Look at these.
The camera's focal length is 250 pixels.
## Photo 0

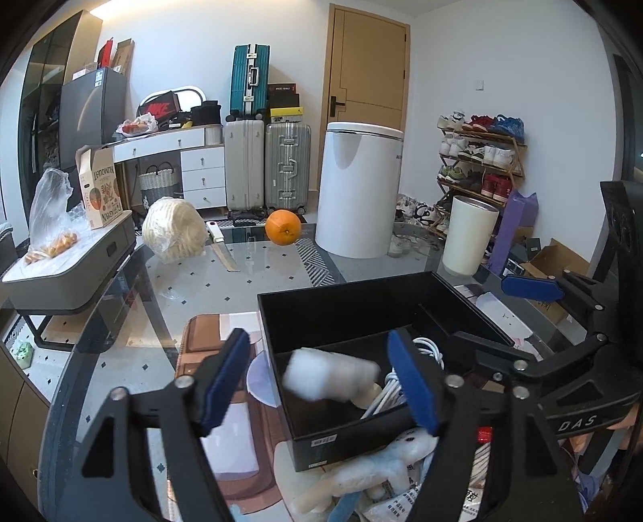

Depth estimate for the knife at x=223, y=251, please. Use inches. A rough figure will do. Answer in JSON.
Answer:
{"answer_in": 16}
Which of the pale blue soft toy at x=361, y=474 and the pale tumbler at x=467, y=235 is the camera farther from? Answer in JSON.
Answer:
{"answer": "pale tumbler"}
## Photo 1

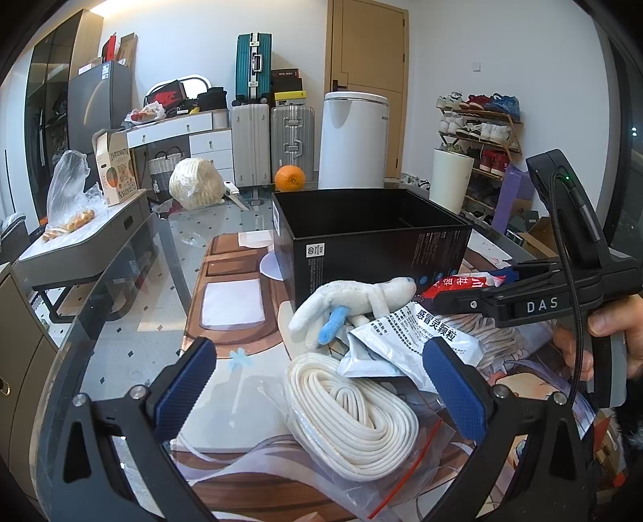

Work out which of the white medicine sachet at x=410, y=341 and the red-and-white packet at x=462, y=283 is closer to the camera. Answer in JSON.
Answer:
{"answer": "white medicine sachet"}
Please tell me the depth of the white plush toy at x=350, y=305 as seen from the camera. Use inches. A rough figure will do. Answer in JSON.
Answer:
{"answer_in": 6}
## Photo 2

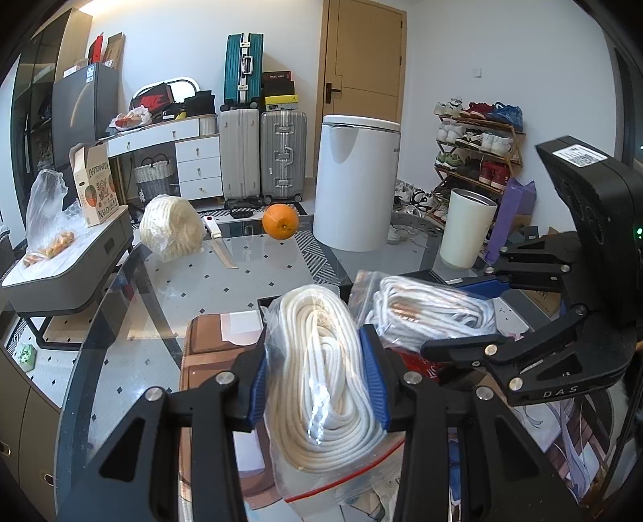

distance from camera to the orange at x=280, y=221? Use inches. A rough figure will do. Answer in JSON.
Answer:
{"answer_in": 16}
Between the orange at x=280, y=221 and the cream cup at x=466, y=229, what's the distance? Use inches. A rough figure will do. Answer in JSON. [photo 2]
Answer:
{"answer_in": 12}
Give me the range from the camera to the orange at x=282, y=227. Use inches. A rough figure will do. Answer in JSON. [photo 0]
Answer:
{"answer_in": 16}
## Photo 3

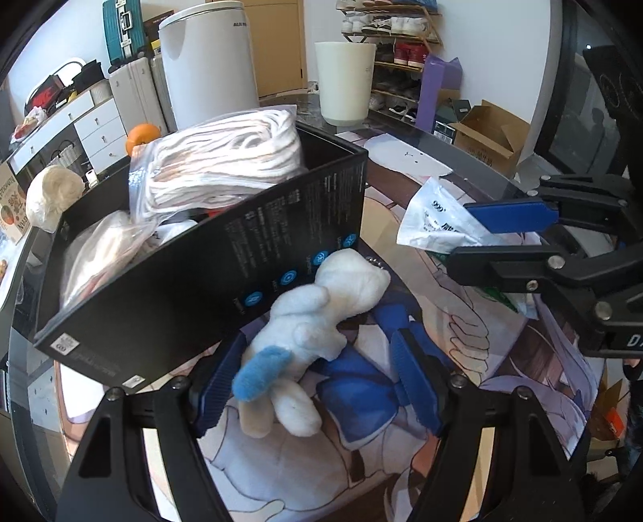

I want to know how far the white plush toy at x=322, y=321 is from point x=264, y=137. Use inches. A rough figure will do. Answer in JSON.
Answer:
{"answer_in": 4}
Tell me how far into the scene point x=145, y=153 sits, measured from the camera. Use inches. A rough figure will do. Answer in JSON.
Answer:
{"answer_in": 5}
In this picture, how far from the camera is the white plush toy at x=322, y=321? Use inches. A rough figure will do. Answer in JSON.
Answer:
{"answer_in": 4}
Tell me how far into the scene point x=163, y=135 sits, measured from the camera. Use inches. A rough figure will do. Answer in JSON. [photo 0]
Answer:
{"answer_in": 53}
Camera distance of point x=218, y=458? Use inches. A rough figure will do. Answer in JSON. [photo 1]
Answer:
{"answer_in": 4}
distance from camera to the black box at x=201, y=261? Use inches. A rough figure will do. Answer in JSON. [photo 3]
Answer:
{"answer_in": 3}
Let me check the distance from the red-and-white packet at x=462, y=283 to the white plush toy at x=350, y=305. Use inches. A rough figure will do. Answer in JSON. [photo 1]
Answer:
{"answer_in": 4}
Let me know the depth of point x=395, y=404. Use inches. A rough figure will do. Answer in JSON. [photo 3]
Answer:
{"answer_in": 4}
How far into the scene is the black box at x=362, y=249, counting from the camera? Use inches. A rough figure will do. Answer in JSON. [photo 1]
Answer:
{"answer_in": 7}
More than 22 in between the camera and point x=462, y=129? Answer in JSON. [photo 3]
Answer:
{"answer": true}
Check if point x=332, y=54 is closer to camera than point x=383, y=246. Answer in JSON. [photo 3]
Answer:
{"answer": false}
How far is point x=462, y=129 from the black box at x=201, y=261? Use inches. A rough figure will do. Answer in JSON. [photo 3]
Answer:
{"answer_in": 50}
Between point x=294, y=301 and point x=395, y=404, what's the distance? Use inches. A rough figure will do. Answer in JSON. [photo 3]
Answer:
{"answer_in": 3}
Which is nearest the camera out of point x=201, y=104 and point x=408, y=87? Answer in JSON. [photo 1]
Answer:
{"answer": "point x=201, y=104"}
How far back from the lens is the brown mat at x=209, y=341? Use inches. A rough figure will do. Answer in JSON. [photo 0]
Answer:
{"answer_in": 9}
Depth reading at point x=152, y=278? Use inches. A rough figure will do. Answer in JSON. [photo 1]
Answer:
{"answer_in": 10}
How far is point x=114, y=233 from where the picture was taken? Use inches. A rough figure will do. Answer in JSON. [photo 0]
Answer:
{"answer_in": 29}
